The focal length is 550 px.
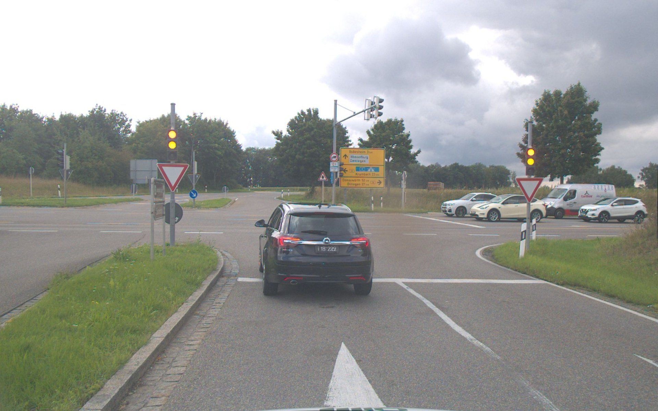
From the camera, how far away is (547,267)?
1233cm

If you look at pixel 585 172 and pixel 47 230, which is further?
pixel 585 172

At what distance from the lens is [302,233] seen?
8.37 meters

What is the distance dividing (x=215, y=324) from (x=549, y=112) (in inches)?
1986

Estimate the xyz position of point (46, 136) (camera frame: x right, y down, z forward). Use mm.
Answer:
(-38698, -8460, 74431)

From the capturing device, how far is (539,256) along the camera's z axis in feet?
49.1

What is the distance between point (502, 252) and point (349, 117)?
2121 cm

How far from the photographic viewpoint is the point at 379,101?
104ft

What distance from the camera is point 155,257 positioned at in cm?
1150

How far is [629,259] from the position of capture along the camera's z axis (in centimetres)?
1417

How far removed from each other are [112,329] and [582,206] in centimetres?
3578

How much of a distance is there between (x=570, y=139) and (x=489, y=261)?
40087 millimetres

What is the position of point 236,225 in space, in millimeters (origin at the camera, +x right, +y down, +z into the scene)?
(-4424, 1011, 24971)

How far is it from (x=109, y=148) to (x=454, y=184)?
42225 mm

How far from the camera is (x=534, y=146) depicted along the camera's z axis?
169ft

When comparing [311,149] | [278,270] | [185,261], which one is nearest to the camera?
[278,270]

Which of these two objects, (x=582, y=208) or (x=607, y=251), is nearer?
(x=607, y=251)

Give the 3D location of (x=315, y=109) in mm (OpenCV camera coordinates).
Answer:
(-2400, -11432, 71267)

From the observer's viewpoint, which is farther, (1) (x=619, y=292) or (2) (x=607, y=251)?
(2) (x=607, y=251)

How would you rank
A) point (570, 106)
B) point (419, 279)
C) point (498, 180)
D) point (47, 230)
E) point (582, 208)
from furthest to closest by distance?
point (570, 106), point (582, 208), point (47, 230), point (498, 180), point (419, 279)

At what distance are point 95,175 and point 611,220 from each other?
52.4 meters

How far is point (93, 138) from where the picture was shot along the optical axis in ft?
244

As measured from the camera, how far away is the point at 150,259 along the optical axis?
464 inches
